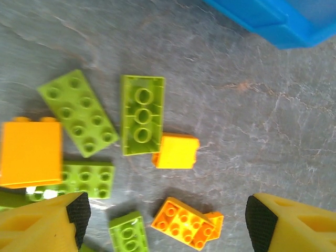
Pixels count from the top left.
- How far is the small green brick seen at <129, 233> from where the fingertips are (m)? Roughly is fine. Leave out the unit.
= 0.14
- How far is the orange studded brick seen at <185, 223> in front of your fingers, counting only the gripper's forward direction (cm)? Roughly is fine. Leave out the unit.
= 8
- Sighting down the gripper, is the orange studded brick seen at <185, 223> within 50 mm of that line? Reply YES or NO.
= NO
